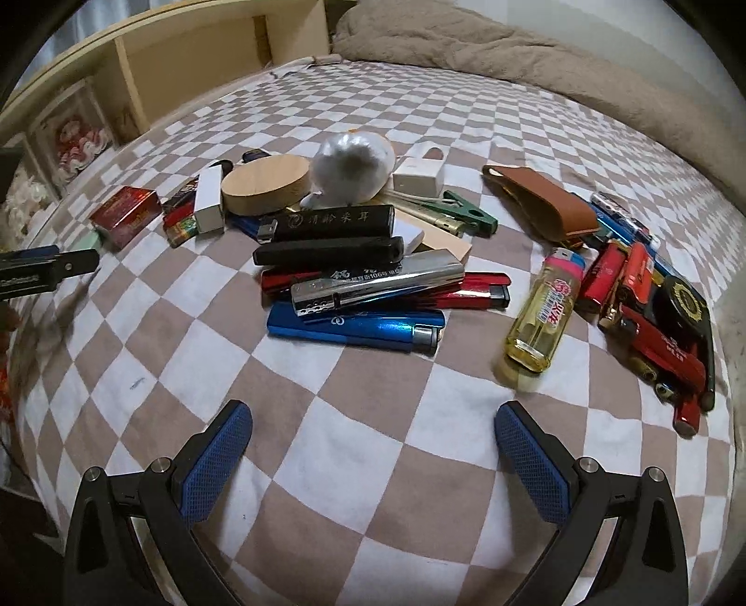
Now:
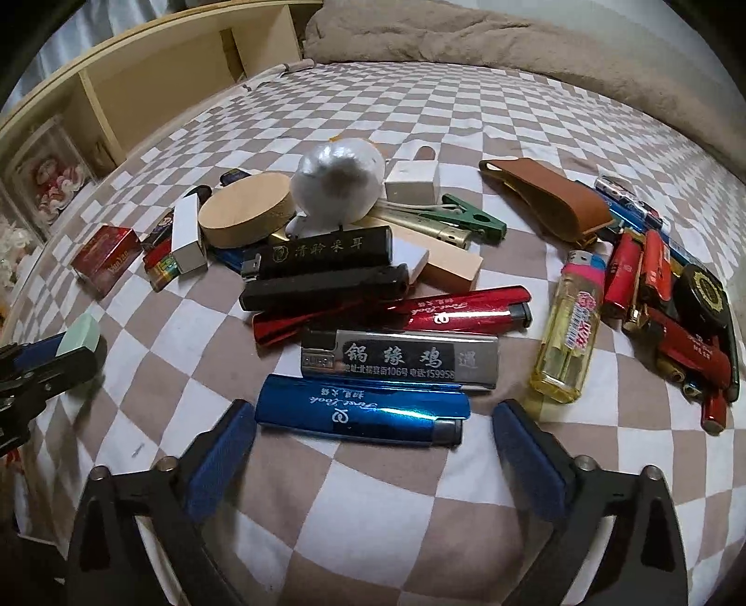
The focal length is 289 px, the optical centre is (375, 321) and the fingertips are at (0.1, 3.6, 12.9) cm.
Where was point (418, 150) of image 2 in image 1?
[428, 151]
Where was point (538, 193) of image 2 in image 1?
[532, 198]
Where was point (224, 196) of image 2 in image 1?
[247, 170]
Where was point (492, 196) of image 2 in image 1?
[490, 197]
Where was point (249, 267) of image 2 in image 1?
[265, 230]
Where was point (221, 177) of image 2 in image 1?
[243, 155]
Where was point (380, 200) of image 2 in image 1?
[387, 189]
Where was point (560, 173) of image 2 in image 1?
[558, 184]
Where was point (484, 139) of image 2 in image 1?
[492, 147]
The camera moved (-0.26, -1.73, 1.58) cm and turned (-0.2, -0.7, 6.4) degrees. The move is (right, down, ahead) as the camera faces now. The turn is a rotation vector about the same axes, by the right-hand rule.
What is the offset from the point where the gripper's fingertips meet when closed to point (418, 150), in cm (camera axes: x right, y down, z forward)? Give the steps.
Match in image 1: (428, 151)
Lens distortion: too large to triangulate
Depth by eye ≈ 20.9 cm
Right of the camera ≈ 3.6 cm
Down from the camera ≈ -14.2 cm
Offset = (right, down, depth) − fingertips = (3.6, -14.2, 20.9) − (0.1, 3.6, 12.9) = (3.5, -17.8, 8.0) cm
Between the fingers? no
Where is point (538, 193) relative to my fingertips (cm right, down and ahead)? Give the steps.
Match in image 1: (532, 198)
Lens distortion: too large to triangulate
Depth by eye ≈ 14.1 cm
Right of the camera ≈ 9.8 cm
Down from the camera ≈ -7.7 cm
Offset = (right, down, depth) − fingertips = (9.8, -7.7, 14.1) − (0.1, 3.6, 12.9) = (9.7, -11.3, 1.2) cm
Between the fingers? no
